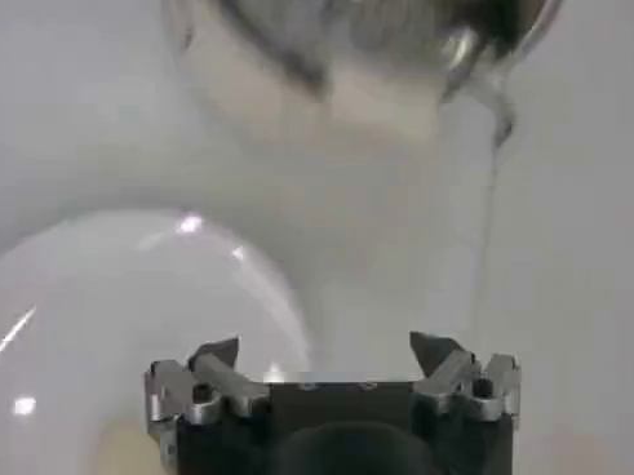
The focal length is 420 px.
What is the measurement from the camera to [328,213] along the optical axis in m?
0.458

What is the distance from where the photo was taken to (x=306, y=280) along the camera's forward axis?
441 millimetres

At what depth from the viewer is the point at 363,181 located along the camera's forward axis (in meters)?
0.481

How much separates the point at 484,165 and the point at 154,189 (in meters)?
0.415

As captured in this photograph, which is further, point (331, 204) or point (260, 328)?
point (331, 204)

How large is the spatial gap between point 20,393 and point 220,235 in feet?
0.663

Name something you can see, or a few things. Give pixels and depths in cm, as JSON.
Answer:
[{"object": "plate", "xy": [87, 336], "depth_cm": 34.7}]

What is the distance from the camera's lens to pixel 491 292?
0.501 metres

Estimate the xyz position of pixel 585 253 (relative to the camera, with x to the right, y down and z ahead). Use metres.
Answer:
(0.320, 0.019, 0.504)

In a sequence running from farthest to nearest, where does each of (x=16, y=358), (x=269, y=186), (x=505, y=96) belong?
(x=505, y=96)
(x=269, y=186)
(x=16, y=358)

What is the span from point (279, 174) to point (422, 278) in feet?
0.689

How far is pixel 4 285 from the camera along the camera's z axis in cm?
31.8

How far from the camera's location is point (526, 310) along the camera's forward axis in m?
0.480

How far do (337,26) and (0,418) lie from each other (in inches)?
14.80

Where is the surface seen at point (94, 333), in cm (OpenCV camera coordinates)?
(-18.9, 8.2, 35.0)

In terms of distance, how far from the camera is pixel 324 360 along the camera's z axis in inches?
17.36

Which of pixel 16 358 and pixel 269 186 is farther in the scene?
pixel 269 186

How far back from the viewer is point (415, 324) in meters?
0.493
